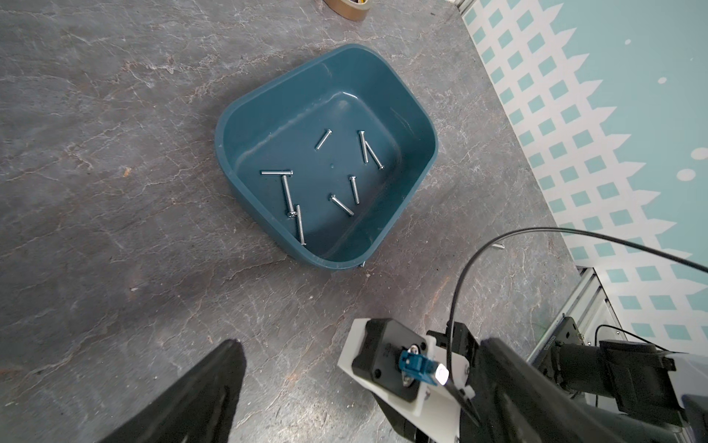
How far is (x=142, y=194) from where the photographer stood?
204 mm

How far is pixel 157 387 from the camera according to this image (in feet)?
0.58

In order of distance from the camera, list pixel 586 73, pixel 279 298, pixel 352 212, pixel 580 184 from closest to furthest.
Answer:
1. pixel 279 298
2. pixel 352 212
3. pixel 586 73
4. pixel 580 184

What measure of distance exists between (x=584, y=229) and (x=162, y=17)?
0.85m

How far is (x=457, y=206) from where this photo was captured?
1.342 ft

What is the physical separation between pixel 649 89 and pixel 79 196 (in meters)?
0.84

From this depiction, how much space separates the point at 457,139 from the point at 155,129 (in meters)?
0.45

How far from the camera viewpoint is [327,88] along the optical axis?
12.41 inches

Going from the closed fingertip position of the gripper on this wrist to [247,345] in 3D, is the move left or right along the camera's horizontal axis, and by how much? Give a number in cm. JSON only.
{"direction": "left", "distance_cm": 9.3}

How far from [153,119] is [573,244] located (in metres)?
0.84

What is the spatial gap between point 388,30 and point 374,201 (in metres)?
0.33

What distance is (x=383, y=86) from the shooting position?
0.33m

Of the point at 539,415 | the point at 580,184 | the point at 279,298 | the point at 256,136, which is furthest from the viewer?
the point at 580,184

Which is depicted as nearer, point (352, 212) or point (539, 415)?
point (539, 415)

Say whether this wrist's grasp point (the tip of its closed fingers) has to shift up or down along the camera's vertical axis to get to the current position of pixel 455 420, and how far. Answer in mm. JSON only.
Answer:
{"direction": "down", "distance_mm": 78}

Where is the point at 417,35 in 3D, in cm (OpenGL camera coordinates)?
(12.3, 33.8, -49.7)

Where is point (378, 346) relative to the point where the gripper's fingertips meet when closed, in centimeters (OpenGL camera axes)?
(1.2, -1.6, -3.8)

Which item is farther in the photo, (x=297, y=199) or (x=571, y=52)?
(x=571, y=52)

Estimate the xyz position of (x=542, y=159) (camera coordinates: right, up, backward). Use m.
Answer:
(0.474, 0.132, -0.630)

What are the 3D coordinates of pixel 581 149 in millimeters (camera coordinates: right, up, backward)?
(515, 141, -565)

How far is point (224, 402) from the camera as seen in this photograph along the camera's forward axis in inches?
3.35

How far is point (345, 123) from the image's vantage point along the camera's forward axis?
0.33 metres

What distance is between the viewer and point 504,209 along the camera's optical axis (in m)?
0.48

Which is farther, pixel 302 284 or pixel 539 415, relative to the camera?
pixel 302 284

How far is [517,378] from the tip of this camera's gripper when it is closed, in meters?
0.05

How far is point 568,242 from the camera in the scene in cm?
62.5

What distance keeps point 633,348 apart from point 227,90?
57.9cm
